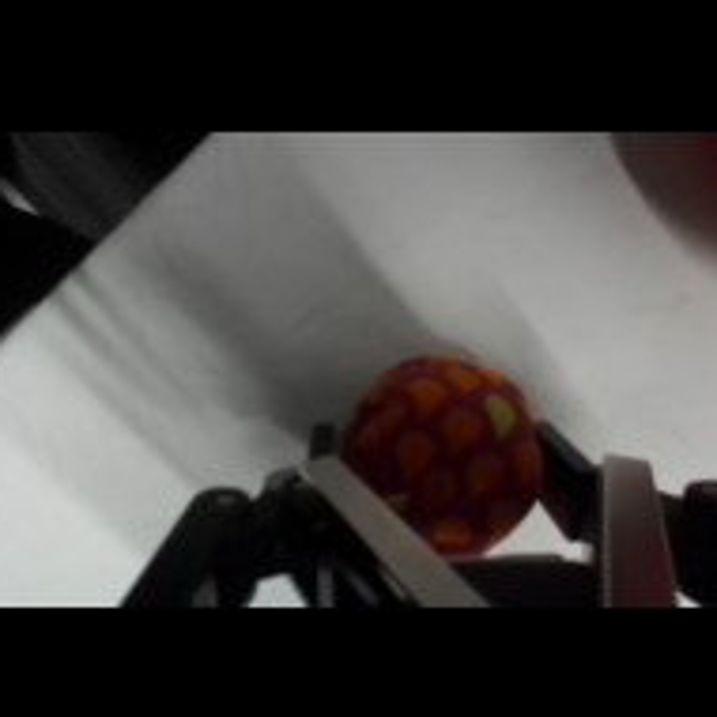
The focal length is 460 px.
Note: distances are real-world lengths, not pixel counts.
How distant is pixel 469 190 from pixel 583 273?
5.0 cm

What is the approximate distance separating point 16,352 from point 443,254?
0.156m

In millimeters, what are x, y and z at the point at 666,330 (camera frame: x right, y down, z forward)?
(111, -10, 170)

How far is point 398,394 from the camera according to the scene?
0.130 metres

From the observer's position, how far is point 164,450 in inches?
6.77

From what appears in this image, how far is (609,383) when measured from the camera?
17.4 cm

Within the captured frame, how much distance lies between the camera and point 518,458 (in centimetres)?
12.8

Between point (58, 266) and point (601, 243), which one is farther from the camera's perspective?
point (58, 266)

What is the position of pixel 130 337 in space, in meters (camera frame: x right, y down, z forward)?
(-0.082, -0.007, 0.161)

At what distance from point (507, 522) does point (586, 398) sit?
0.072m

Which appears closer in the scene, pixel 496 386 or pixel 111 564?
pixel 496 386

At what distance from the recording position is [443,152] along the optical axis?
0.152m

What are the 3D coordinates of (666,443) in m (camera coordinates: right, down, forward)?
(0.120, 0.033, 0.181)

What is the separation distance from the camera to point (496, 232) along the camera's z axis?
159 mm

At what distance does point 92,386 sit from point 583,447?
188 mm

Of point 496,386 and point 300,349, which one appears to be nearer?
point 496,386

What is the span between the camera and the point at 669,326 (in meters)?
0.170

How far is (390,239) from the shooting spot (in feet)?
0.516

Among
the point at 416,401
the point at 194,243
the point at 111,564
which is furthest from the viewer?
the point at 111,564

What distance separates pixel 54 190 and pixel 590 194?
115.3 centimetres

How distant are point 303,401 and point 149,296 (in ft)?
0.217

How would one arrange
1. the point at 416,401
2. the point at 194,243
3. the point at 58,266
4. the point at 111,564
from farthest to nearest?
the point at 58,266 > the point at 111,564 > the point at 194,243 > the point at 416,401

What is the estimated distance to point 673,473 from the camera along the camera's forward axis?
185 mm
